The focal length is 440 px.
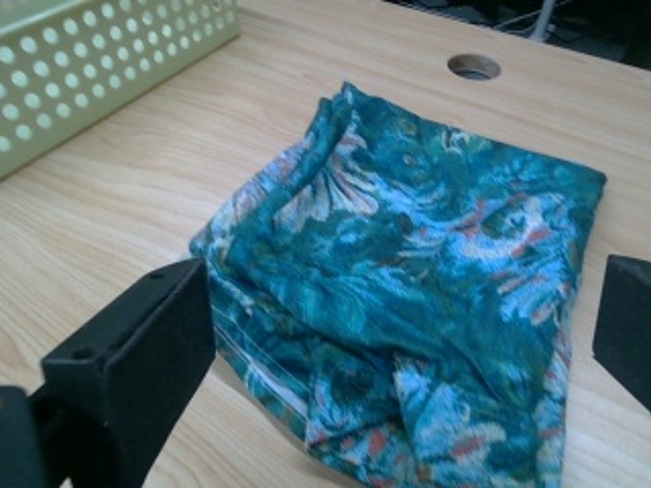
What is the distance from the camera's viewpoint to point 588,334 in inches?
8.81

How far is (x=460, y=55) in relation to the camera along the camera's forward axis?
41.8 cm

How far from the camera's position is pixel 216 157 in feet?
1.058

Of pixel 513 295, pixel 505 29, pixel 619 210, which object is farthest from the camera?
pixel 505 29

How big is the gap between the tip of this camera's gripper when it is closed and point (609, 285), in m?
0.048

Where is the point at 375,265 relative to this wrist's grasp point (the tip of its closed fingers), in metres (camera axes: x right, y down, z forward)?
(0.009, 0.005, 0.120)

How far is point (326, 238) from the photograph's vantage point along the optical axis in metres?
0.247

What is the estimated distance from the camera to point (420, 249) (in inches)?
9.58

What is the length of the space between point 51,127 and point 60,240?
0.317ft

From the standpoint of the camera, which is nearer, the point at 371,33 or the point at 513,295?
the point at 513,295

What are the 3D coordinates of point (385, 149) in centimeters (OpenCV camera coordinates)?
(4.1, -6.4, 29.6)

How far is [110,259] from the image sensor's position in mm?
265

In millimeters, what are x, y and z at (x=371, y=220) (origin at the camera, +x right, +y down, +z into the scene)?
(28, -14, 261)

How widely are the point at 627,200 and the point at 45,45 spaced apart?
0.395 m

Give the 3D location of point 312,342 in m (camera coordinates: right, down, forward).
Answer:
(-0.006, 0.048, 0.215)

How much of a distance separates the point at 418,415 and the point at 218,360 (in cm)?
10.7

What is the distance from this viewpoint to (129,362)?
0.215ft

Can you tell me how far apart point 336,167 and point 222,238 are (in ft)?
0.271

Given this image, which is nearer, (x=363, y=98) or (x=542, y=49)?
(x=363, y=98)

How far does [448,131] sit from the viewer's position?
1.018 ft

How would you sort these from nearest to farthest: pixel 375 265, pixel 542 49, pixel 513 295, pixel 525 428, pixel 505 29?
pixel 525 428
pixel 513 295
pixel 375 265
pixel 542 49
pixel 505 29

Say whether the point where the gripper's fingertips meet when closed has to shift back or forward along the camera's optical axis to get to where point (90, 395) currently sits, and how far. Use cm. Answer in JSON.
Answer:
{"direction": "back", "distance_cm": 5.1}

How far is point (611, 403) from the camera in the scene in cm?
20.0

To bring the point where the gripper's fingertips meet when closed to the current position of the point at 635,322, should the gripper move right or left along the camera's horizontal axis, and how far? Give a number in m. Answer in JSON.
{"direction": "right", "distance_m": 0.040}

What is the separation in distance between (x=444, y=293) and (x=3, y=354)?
221 millimetres

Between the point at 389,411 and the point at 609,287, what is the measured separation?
129 mm

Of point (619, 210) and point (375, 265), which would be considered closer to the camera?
point (375, 265)
